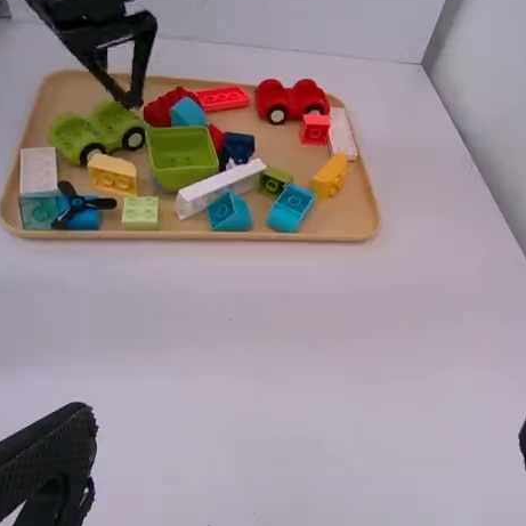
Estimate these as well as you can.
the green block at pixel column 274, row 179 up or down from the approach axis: down
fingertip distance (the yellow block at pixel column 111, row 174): 0.413 m
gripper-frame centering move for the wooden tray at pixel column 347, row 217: 0.040 m right and 0.102 m down
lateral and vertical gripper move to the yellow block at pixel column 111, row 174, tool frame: 0.197 m left and 0.041 m down
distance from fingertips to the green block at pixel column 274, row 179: 0.409 m
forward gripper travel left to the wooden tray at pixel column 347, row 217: 0.405 m
